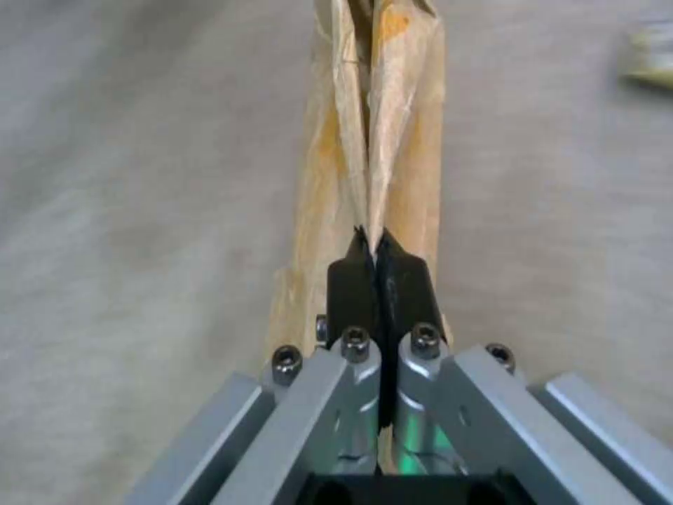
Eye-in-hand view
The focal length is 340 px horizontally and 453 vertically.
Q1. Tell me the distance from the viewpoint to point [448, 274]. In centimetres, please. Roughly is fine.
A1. 27 centimetres

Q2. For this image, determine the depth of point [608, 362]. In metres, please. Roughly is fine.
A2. 0.25 metres

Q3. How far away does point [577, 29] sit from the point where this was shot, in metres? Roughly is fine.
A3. 0.33 metres

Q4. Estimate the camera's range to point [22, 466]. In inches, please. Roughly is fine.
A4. 9 inches

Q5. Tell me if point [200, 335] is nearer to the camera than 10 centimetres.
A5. nope

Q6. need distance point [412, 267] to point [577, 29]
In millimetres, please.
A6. 341 millimetres

